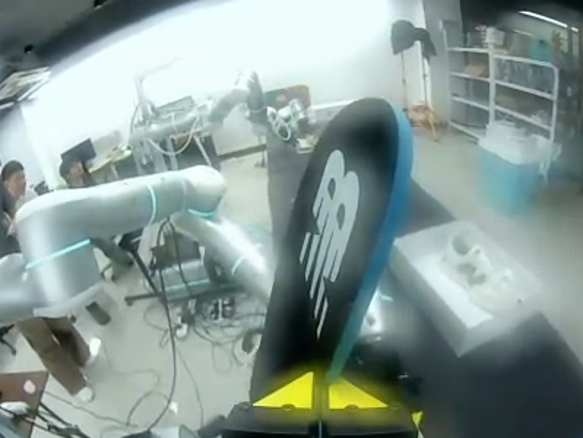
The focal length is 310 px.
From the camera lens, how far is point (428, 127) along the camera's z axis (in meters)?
4.755

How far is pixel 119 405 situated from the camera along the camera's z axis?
4.617 ft

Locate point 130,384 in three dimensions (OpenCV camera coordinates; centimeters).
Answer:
(-104.7, 98.4, 154.1)

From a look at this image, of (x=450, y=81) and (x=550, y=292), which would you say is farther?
(x=450, y=81)

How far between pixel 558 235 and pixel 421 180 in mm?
1603

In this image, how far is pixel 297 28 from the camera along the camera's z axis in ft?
12.661

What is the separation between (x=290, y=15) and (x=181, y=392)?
455.2 centimetres

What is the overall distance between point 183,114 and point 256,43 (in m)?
2.891

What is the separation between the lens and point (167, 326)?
194.1cm

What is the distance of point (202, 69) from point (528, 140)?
4043 mm

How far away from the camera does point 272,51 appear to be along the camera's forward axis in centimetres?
397.5

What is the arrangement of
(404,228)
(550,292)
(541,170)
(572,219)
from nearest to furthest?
(404,228), (550,292), (572,219), (541,170)

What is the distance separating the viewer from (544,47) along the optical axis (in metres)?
2.088

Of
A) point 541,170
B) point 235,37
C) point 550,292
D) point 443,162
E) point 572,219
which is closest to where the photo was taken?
point 550,292

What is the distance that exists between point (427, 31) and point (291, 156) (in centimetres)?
387.5

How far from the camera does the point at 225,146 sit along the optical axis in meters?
4.985

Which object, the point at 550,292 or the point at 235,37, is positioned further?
the point at 235,37

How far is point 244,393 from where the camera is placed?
54.95 inches

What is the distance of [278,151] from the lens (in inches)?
86.07

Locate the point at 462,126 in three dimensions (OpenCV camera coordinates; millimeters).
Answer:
(2694, -1602, 4297)

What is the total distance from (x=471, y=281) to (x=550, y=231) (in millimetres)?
2234

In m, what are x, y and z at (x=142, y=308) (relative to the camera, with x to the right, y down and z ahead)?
(-1.198, 0.664, 2.167)

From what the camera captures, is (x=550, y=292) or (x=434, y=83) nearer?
(x=550, y=292)
